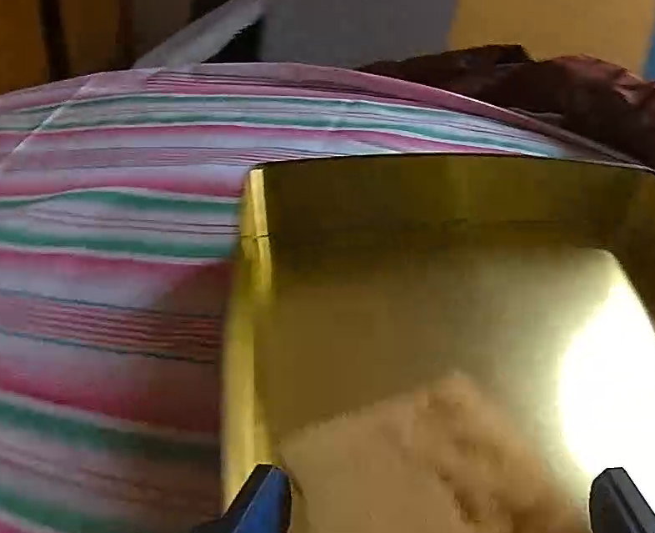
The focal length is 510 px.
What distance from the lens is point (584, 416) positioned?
222 mm

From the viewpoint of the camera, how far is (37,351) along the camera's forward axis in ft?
0.872

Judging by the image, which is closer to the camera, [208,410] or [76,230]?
[208,410]

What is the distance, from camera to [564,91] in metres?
0.446

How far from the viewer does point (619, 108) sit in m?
0.401

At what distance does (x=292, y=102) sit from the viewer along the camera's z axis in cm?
48.8

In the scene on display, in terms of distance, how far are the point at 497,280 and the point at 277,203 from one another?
14.1 centimetres

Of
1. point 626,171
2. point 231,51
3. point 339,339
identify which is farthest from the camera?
point 231,51

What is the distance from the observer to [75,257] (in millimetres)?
326

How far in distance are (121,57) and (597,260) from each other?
1.355 m

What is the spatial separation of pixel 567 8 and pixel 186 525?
994 millimetres

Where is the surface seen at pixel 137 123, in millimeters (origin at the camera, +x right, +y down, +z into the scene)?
(-192, -144, 473)

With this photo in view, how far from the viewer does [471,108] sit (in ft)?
1.558

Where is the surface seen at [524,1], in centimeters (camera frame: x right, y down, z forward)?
(33.9, -51.6, 82.6)

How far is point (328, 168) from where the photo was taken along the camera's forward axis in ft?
0.999

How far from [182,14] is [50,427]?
1322 mm

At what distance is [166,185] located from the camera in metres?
0.383

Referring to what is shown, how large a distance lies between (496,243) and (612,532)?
258 millimetres

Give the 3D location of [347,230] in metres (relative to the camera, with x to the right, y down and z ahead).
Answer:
(0.013, -0.023, 0.331)

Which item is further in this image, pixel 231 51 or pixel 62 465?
pixel 231 51

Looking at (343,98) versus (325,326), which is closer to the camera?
(325,326)

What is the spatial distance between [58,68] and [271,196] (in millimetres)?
1033

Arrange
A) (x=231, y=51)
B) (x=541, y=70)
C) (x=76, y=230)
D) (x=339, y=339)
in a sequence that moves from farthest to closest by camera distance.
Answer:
(x=231, y=51) > (x=541, y=70) > (x=76, y=230) > (x=339, y=339)
